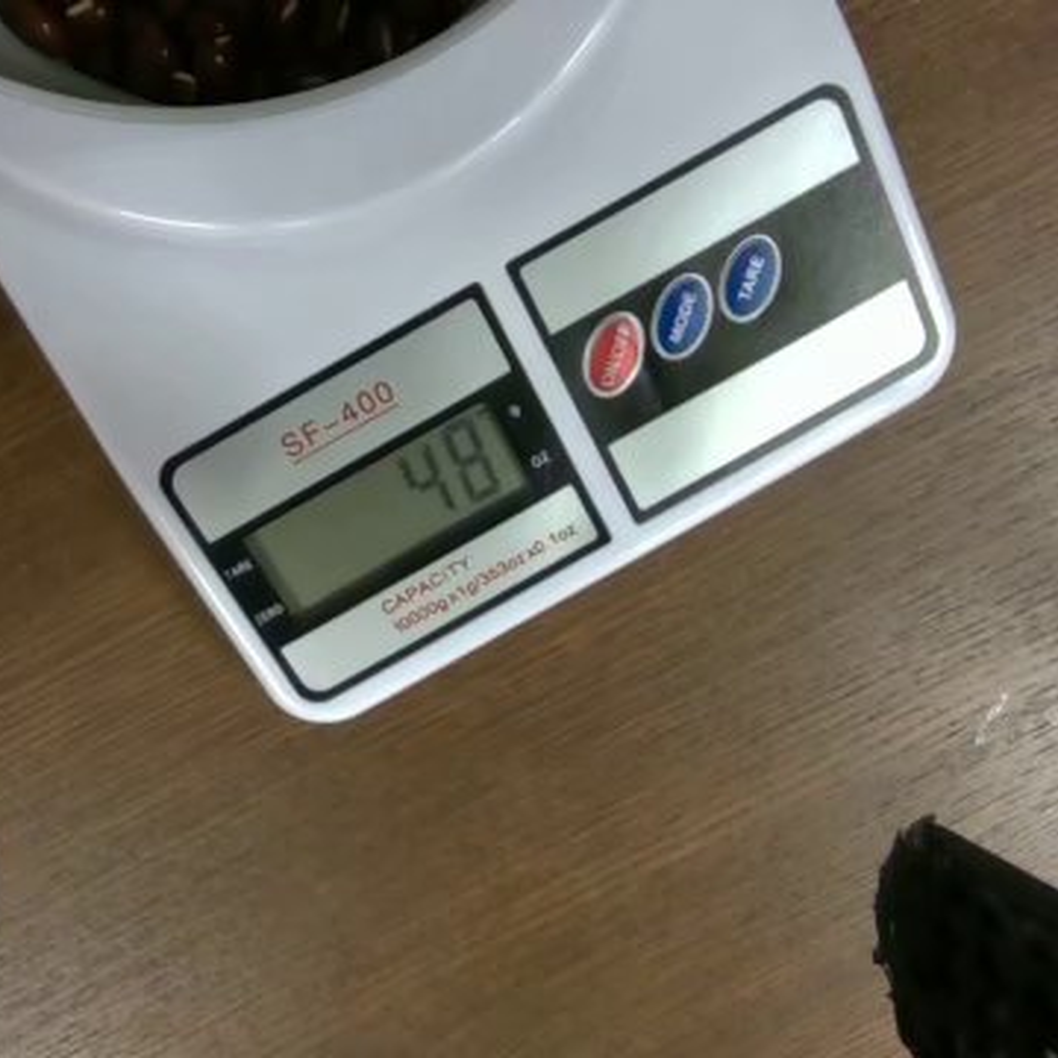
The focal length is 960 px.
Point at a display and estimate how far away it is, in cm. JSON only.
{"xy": [454, 474], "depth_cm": 18.0}
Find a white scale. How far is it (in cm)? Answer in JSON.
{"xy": [465, 307], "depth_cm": 17.2}
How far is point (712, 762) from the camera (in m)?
0.212
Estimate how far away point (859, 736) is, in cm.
21.3
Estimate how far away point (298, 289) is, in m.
0.168
